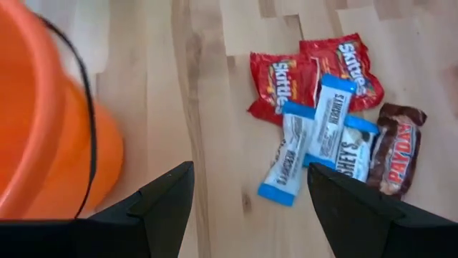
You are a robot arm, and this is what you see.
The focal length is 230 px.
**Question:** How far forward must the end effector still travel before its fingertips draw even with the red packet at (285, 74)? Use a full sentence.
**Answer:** The axial distance from the jaws to the red packet at (285, 74) is 13.9 cm.

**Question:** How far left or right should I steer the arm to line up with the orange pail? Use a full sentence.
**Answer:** To line the gripper up with the orange pail, it needs to move 9.0 cm left.

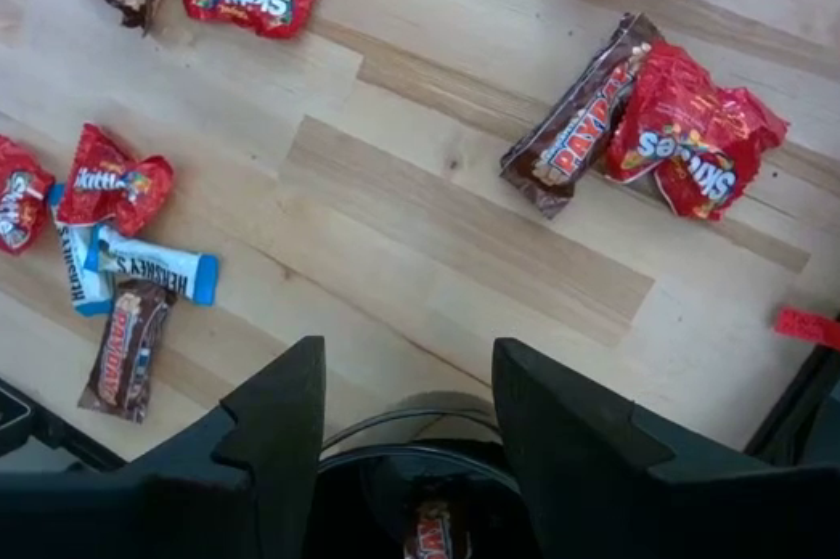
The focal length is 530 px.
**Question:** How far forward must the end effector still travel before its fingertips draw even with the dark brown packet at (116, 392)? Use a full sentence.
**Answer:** The axial distance from the jaws to the dark brown packet at (116, 392) is 19.9 cm.

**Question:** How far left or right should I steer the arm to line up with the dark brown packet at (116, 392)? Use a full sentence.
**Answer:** To line the gripper up with the dark brown packet at (116, 392), it needs to move 18.0 cm left.

